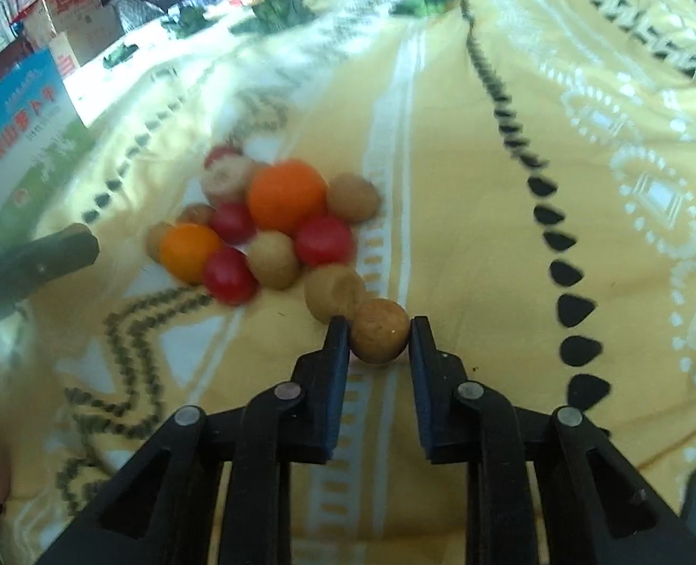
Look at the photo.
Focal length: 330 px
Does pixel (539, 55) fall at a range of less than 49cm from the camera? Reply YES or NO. YES
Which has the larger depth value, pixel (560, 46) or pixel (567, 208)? pixel (560, 46)
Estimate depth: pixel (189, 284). 16.9cm
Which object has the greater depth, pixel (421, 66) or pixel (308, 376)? pixel (421, 66)
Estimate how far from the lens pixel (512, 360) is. 10.7cm
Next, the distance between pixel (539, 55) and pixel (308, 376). 37.2cm
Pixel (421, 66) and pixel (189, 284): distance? 26.3cm
